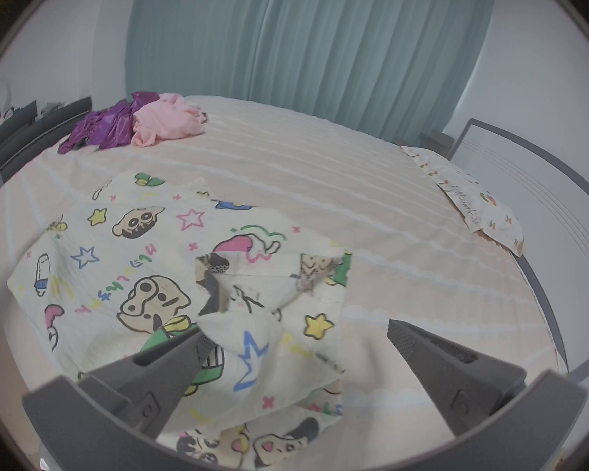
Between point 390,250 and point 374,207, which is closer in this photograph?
point 390,250

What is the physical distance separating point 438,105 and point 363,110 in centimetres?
66.9

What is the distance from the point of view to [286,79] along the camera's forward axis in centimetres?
110.3

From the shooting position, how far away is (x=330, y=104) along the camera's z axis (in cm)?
118.1

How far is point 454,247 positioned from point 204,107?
42.00 inches

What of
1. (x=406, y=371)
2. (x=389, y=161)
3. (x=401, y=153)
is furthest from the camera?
(x=401, y=153)

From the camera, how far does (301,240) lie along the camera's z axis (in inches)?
5.94

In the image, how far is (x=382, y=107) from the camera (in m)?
1.11

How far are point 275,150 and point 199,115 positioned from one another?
324 millimetres

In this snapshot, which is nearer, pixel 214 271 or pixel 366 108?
pixel 214 271

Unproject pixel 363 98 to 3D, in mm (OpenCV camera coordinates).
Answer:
(523, -1069, 1097)

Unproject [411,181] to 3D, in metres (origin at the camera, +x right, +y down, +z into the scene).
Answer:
(0.381, -0.179, 0.495)

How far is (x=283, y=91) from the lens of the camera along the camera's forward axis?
117.0 cm

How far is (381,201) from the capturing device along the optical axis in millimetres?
325

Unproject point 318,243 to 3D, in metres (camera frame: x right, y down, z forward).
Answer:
(0.021, 0.007, 0.157)

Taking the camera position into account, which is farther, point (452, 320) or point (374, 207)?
point (374, 207)

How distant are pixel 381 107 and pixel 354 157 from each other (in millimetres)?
1108

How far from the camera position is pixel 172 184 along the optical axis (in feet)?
0.74

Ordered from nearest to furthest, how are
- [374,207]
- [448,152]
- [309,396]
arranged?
1. [309,396]
2. [374,207]
3. [448,152]

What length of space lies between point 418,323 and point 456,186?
617 mm

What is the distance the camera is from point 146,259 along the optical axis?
0.11m

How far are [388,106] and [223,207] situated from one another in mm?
1583

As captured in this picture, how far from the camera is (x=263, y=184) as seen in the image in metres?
0.27
